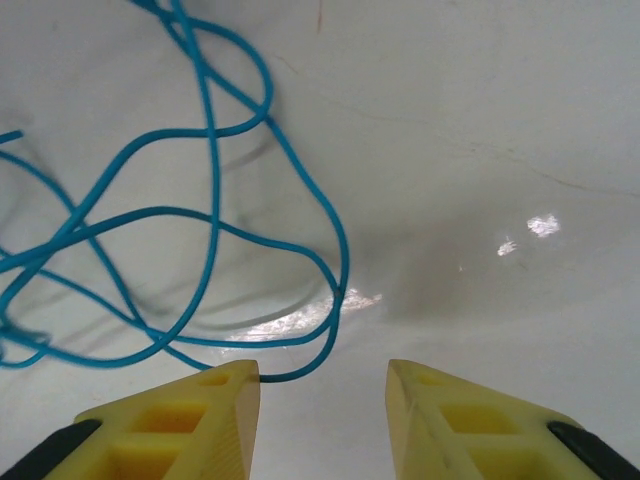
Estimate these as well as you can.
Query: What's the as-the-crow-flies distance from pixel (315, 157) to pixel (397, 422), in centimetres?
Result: I'd say 6.2 centimetres.
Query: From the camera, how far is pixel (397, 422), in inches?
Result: About 3.3 inches.
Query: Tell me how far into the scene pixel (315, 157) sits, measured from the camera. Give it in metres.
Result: 0.093 metres.
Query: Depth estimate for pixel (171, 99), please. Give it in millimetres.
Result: Roughly 92 millimetres.
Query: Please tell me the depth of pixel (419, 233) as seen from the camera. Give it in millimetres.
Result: Roughly 97 millimetres.
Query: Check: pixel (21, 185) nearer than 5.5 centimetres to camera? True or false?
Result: False.
